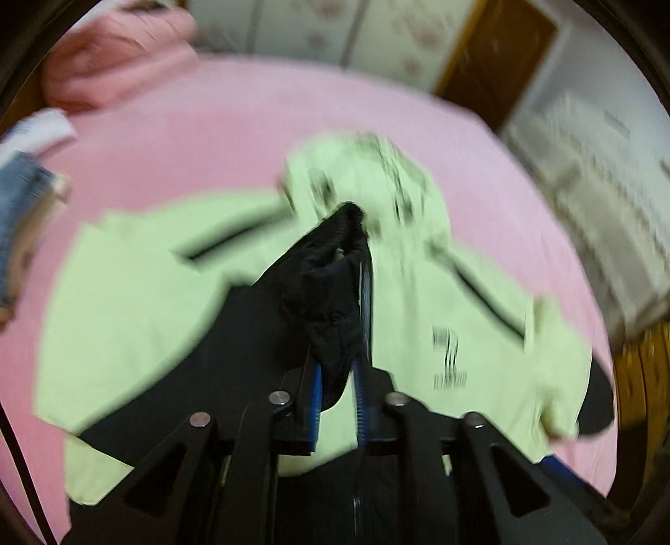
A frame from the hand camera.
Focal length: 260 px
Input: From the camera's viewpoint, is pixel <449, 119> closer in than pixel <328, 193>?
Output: nope
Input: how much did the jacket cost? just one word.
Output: unknown
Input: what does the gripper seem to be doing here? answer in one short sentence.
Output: it seems to be folding or handling a jacket laid out on a bed.
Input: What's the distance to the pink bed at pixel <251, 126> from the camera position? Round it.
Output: approx. 0.44 m
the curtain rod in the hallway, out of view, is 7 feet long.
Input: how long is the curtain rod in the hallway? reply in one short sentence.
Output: the curtain rod in the hallway is 7 feet long.
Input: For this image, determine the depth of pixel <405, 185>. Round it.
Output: approx. 0.39 m
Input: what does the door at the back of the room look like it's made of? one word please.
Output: wood
